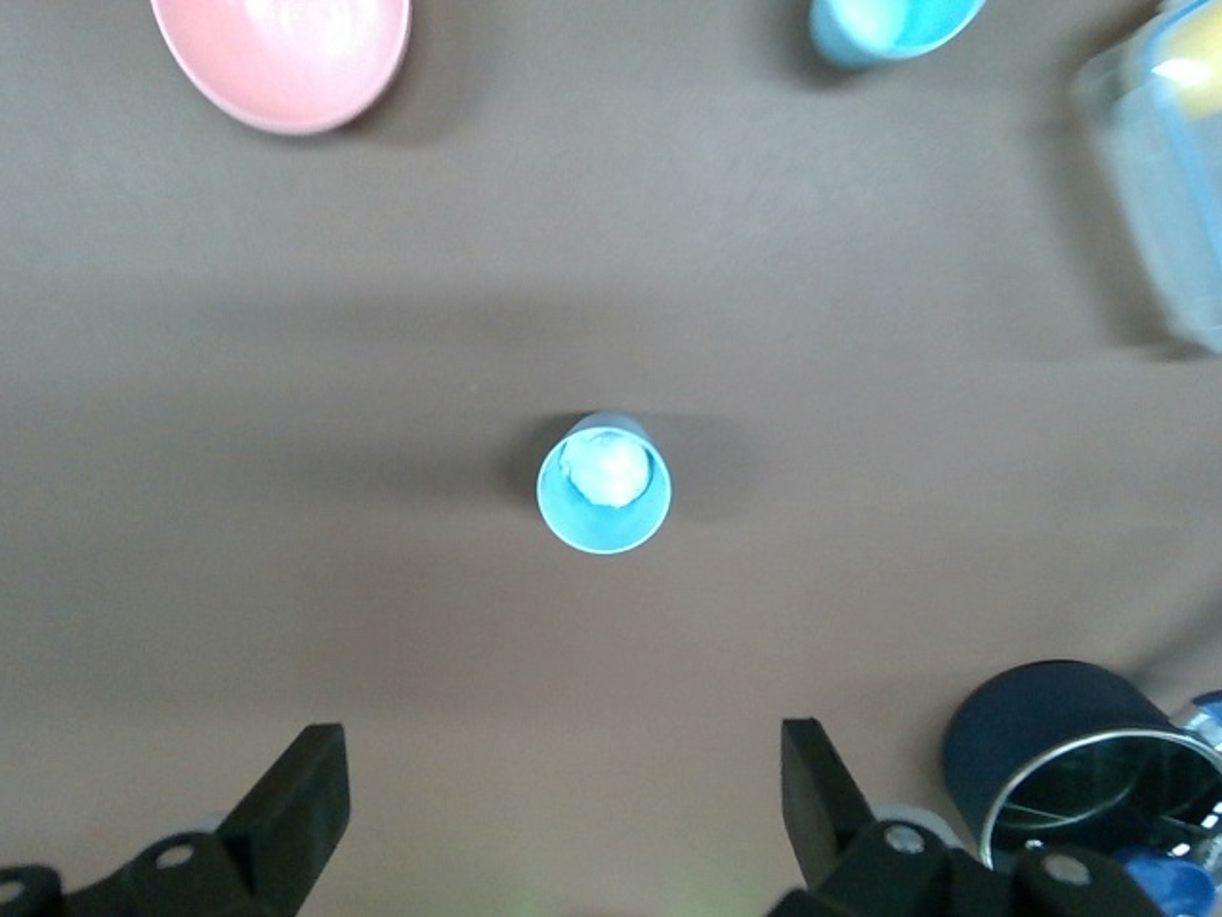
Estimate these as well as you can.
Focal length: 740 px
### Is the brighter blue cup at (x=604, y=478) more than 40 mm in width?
Yes.

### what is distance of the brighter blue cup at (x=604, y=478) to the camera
486 mm.

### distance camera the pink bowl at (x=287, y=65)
421 mm.

